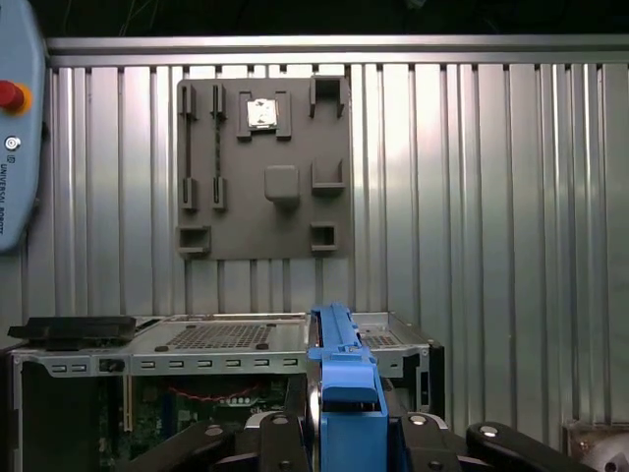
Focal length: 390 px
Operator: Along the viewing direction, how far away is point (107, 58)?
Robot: Approx. 47.1 cm.
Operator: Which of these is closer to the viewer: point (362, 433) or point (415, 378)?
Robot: Point (362, 433).
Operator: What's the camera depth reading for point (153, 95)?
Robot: Approx. 47.3 cm.
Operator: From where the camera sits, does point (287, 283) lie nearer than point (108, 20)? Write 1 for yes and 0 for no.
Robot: 1
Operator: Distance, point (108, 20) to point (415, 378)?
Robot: Approx. 151.3 cm.
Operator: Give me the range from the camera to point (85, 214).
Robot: Approx. 47.0 cm.
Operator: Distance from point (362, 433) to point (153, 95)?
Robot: Approx. 47.8 cm.
